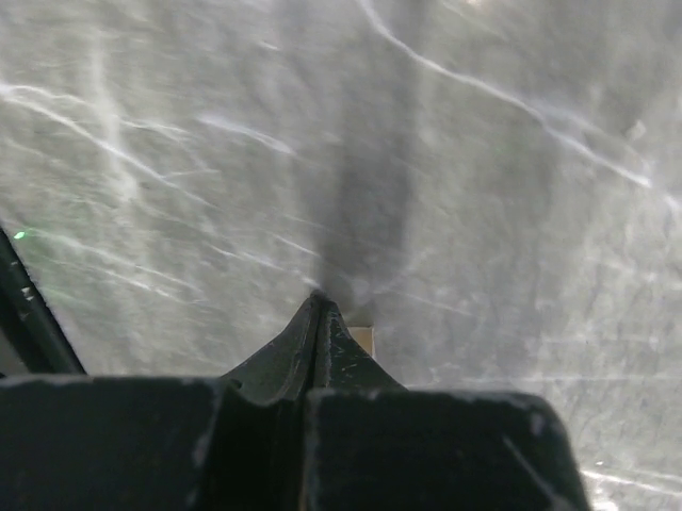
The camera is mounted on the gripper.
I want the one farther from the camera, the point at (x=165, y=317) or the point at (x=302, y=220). the point at (x=165, y=317)
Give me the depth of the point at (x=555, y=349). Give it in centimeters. ~15.5 cm
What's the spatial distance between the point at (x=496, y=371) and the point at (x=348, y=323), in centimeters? ~6.3 cm
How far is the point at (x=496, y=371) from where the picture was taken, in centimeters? ~16.5 cm
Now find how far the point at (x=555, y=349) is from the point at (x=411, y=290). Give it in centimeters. ~6.2 cm
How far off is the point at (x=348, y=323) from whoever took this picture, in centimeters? ~15.6 cm
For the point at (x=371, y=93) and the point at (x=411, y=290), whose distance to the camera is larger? the point at (x=411, y=290)
